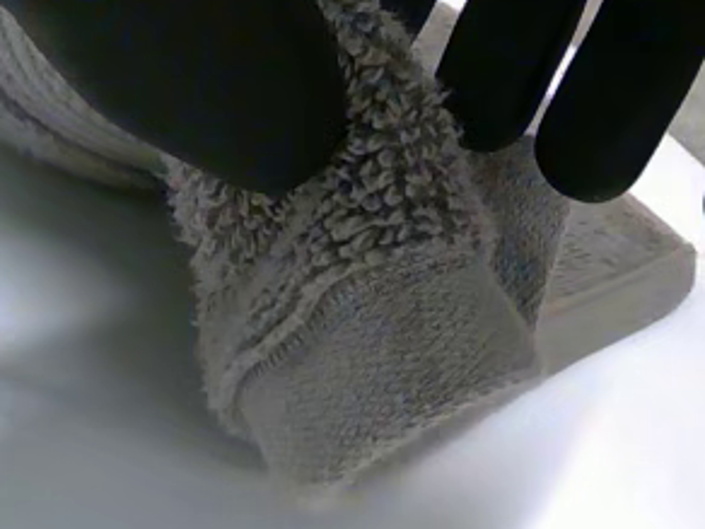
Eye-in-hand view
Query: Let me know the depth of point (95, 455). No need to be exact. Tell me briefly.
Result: Somewhere near 6 in.
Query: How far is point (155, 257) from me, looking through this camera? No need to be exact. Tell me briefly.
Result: Somewhere near 8 in.
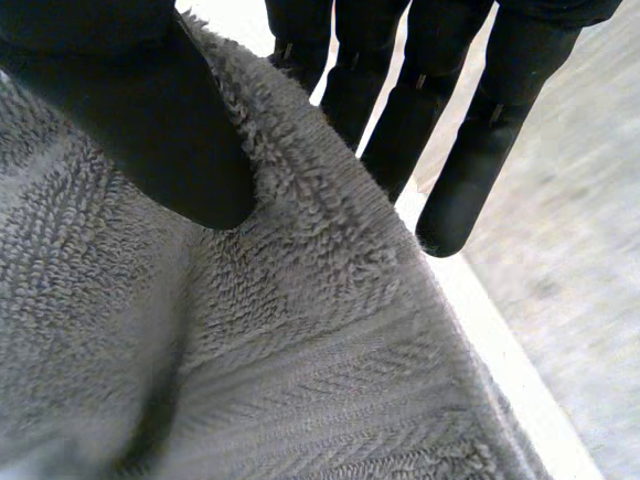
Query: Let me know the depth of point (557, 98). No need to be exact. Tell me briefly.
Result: Somewhere near 21 in.
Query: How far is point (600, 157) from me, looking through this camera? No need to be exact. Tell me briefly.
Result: Somewhere near 20 in.
